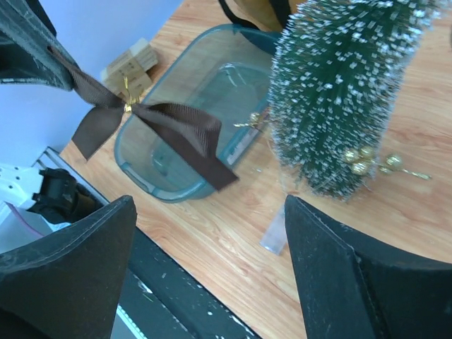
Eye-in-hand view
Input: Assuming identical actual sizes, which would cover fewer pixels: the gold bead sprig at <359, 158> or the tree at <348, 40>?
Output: the gold bead sprig
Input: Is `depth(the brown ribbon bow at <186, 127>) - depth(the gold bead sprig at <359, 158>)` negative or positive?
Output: negative
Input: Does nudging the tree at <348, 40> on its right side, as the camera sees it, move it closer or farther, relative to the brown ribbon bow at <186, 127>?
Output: closer
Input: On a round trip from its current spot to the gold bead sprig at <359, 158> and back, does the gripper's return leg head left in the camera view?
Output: yes
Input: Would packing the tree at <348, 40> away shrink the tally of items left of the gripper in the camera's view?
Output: no
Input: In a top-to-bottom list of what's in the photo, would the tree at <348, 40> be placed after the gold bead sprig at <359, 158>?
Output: no
